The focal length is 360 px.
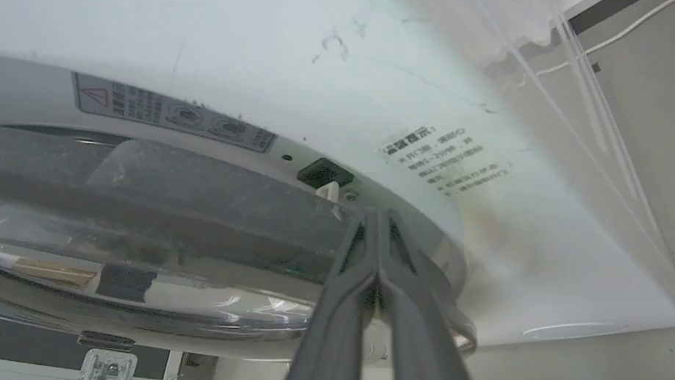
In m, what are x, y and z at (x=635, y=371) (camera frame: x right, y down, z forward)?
(0.364, 0.223, 0.394)

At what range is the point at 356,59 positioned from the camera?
3.54 inches

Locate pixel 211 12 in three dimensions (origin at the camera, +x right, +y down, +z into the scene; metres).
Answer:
(-0.029, -0.041, 0.085)

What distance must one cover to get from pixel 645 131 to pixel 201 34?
25.13 inches

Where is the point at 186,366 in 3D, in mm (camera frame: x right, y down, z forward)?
(-489, 572, 1184)

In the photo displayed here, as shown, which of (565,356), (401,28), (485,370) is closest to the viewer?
(401,28)

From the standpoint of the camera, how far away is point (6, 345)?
830 millimetres

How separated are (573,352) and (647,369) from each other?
85mm

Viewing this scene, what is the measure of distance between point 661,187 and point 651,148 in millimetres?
66

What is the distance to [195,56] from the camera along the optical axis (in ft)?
0.32

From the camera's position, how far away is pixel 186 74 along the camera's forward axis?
4.04 inches

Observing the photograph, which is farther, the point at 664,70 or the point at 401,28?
the point at 664,70

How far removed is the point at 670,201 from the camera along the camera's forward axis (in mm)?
434

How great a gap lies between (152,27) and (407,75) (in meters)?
0.06

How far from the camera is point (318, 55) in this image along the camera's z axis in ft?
0.30

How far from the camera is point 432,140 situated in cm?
10.8

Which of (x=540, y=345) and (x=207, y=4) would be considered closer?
(x=207, y=4)

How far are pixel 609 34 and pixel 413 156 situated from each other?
704 millimetres

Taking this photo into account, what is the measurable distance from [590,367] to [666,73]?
45.1 centimetres

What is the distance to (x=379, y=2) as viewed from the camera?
0.251 ft

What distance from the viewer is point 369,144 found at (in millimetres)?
115

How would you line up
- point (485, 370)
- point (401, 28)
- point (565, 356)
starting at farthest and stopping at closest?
point (485, 370), point (565, 356), point (401, 28)

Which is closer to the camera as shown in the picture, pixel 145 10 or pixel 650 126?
pixel 145 10
